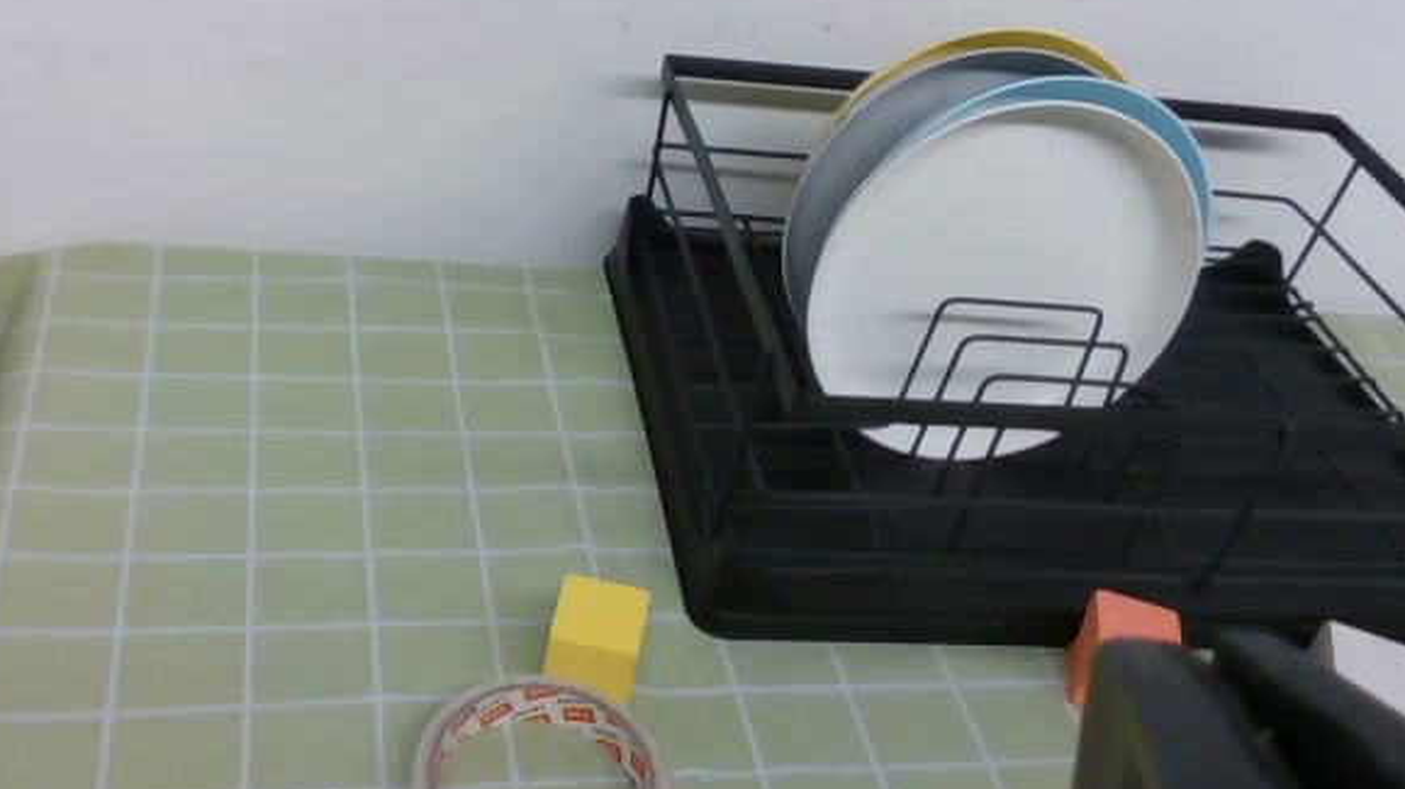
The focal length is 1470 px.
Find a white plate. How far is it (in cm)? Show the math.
Location: (1033, 200)
Opposite edges: (827, 244), (1201, 259)
Size in the image = sqrt((1201 - 827)^2 + (259 - 244)^2) = 374 px
Real size: about 19.1 cm
Depth = focal length * real size / size in the image = 1470 * 19.1 / 374 = 75.1 cm
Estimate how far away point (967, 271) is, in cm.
71.7
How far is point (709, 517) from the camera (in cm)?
63.7
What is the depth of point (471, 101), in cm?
79.4
